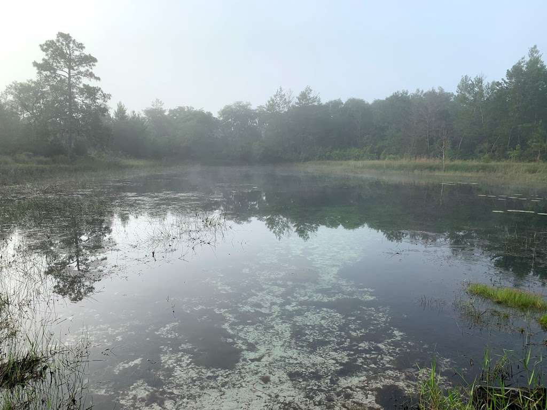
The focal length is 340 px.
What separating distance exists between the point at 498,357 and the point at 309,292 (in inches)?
89.8

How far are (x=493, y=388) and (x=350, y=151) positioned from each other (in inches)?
1893

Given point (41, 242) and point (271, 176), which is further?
point (271, 176)

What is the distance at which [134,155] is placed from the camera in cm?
4009

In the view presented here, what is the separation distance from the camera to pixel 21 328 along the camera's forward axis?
11.8ft

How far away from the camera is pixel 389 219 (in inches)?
400

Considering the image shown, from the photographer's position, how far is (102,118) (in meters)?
43.2

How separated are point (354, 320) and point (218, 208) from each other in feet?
27.2

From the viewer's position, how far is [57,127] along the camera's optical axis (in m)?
26.5

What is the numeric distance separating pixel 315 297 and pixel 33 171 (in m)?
22.3

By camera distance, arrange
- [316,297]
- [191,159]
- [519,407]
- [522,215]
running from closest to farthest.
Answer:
[519,407] < [316,297] < [522,215] < [191,159]

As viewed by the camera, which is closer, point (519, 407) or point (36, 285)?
point (519, 407)

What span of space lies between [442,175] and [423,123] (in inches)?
635

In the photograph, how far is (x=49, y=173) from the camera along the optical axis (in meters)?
21.5

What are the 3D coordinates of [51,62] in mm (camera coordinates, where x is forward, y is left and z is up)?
(26453, 17172, 11014)

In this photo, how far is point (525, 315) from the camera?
13.1 ft

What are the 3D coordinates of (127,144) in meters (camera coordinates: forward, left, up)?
(39.72, 16.97, 6.98)

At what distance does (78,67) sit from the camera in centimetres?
2764

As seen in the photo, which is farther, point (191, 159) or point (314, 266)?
point (191, 159)

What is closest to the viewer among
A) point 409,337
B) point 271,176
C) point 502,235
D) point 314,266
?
point 409,337

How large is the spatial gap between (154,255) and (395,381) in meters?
4.79

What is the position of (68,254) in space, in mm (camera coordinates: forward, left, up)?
(6121, 3677, -885)

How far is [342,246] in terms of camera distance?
284 inches
